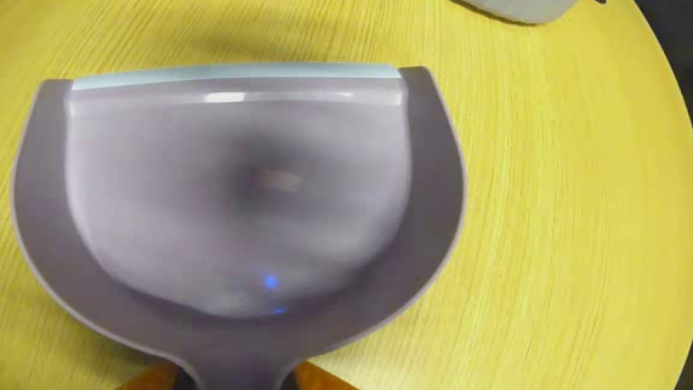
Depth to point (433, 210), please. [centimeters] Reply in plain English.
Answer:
Looking through the camera, point (433, 210) is about 16.9 cm away.
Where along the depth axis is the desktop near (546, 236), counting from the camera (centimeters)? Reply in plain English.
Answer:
From the lens, the desktop near (546, 236) is about 21.2 cm away.
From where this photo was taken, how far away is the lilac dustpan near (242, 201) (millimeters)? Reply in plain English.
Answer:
The z-distance from the camera to the lilac dustpan near (242, 201) is 167 mm.
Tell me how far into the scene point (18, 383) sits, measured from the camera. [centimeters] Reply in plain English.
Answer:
Point (18, 383) has a depth from the camera of 11.8 cm.
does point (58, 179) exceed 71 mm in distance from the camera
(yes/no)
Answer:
Yes.
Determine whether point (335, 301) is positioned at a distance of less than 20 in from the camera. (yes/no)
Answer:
Yes.
